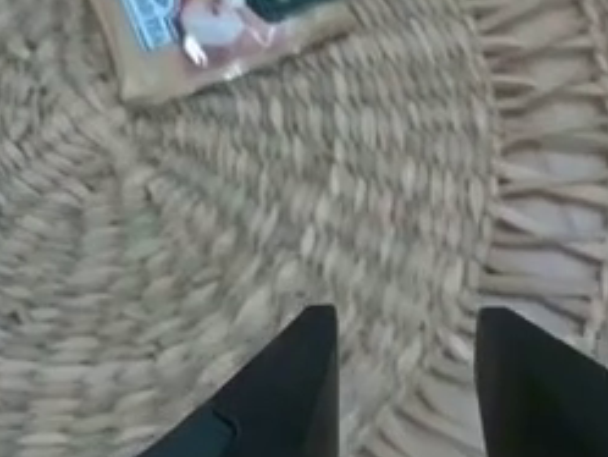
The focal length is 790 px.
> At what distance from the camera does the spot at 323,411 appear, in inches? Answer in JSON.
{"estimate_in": 3.3}
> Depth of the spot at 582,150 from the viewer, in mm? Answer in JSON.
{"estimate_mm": 238}
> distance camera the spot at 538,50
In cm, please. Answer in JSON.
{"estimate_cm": 24.9}
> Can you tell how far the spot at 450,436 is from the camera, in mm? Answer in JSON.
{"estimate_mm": 215}
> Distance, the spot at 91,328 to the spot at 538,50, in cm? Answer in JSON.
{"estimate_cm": 16.1}
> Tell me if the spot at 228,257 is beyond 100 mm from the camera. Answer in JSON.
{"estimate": true}
